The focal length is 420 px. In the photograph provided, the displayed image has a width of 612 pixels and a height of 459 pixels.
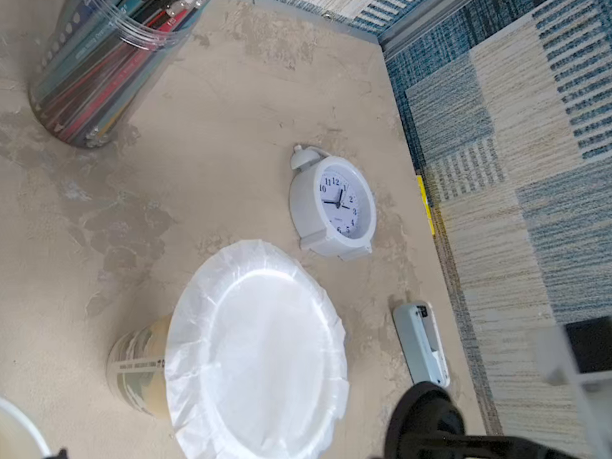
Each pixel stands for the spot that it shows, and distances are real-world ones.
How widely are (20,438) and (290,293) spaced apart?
0.446ft

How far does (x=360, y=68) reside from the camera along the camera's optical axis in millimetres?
687

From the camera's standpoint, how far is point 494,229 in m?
0.706

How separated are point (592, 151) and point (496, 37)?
0.203 meters

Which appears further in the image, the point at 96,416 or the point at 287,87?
the point at 287,87

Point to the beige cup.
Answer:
(139, 369)

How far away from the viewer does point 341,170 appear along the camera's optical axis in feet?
1.728

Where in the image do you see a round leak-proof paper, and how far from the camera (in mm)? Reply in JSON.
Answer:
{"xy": [258, 375], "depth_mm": 198}

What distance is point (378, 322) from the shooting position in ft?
1.784

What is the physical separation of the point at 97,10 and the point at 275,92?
1.047ft

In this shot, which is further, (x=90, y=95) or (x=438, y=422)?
(x=438, y=422)

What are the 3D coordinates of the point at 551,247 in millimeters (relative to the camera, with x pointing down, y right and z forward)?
(25, 324, 659)

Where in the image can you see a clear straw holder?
(117, 23)

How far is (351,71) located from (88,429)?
0.576 m

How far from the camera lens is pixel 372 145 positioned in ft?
2.121

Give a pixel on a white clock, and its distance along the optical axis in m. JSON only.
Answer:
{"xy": [335, 205], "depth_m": 0.514}

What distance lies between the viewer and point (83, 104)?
0.947 feet

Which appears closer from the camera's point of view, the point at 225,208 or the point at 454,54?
the point at 225,208

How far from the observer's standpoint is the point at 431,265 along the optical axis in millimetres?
666

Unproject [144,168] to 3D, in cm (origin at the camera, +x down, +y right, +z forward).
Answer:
(-5.3, -15.2, 37.2)

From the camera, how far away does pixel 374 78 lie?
0.708 meters
